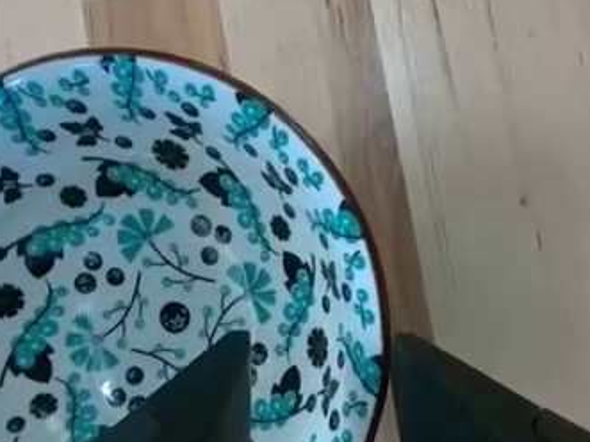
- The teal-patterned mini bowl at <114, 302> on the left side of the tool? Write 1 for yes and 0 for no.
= 1
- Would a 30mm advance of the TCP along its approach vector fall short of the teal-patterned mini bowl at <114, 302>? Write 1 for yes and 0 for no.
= 1
